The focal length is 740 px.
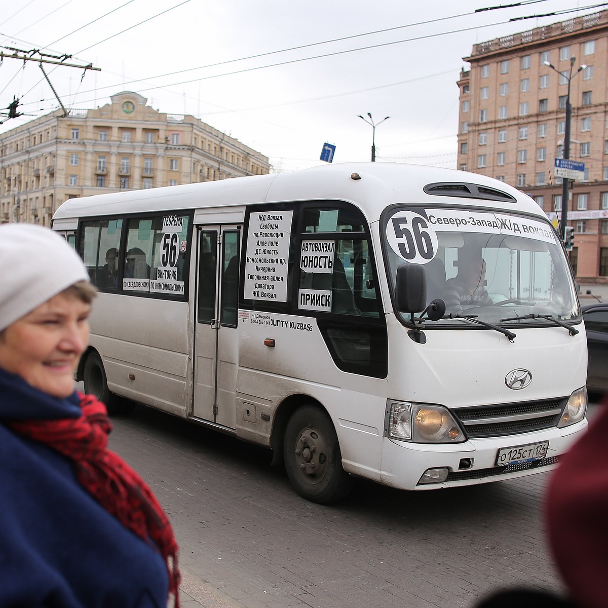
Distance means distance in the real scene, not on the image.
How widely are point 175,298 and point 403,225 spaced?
3.13 metres

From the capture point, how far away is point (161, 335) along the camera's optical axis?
806 centimetres

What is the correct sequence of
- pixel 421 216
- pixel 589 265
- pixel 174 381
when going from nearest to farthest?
1. pixel 421 216
2. pixel 174 381
3. pixel 589 265

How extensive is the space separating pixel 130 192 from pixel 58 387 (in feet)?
26.0

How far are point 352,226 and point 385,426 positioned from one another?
158 centimetres

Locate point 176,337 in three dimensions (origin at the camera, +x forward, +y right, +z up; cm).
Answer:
(779, -135, -36)

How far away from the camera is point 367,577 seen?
459 cm

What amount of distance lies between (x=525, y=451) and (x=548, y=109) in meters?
79.7

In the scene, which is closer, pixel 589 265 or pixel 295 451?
pixel 295 451

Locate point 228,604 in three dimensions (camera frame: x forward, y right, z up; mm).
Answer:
(4020, -413, -1636)

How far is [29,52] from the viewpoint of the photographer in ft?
50.7

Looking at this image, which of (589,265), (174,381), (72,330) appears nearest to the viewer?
(72,330)

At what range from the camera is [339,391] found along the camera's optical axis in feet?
19.0

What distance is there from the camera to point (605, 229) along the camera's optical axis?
73250mm

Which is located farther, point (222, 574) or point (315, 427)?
point (315, 427)

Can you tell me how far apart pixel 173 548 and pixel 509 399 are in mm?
4180

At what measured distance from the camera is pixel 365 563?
484cm

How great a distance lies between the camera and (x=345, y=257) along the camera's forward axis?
5887mm

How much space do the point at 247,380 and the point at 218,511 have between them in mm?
1320

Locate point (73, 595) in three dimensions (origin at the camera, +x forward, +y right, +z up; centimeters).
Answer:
(145, -45, -57)

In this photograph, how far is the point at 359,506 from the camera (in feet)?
20.0

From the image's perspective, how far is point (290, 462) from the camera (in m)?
6.32
